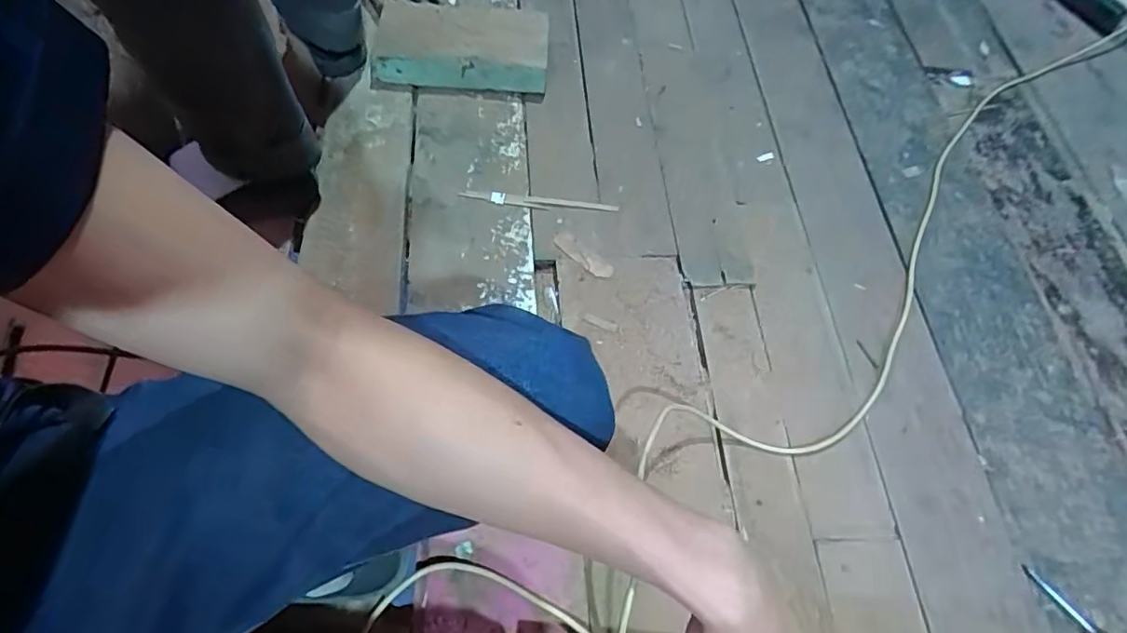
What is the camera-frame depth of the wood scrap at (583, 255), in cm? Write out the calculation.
Edge pixels: (556, 235), (611, 276)
Actual size across the line of sight ≈ 10.0 cm
Size in pixels = √((611 − 556)² + (276 − 235)²) = 69 px
Focal length ≈ 560 px
Depth = focal length × actual size ÷ size in pixels = 560 × 10.0 ÷ 69 = 81.2 cm
